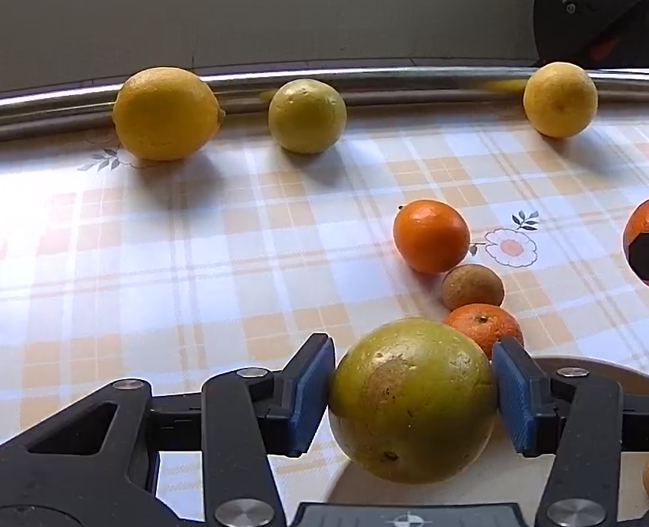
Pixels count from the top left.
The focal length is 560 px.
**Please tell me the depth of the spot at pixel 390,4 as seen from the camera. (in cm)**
135.0 cm

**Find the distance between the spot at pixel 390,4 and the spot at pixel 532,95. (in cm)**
112.9 cm

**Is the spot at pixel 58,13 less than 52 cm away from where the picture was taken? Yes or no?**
No

